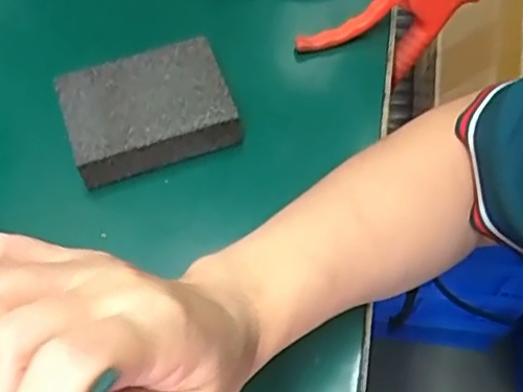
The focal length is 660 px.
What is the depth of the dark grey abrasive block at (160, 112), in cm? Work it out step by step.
Opposite edges: (68, 137), (229, 88)
True size ~ 10.5 cm
Size in pixels = sqrt((229 - 68)**2 + (137 - 88)**2) = 168 px
Depth = focal length * true size / size in pixels = 660 * 10.5 / 168 = 41.2 cm
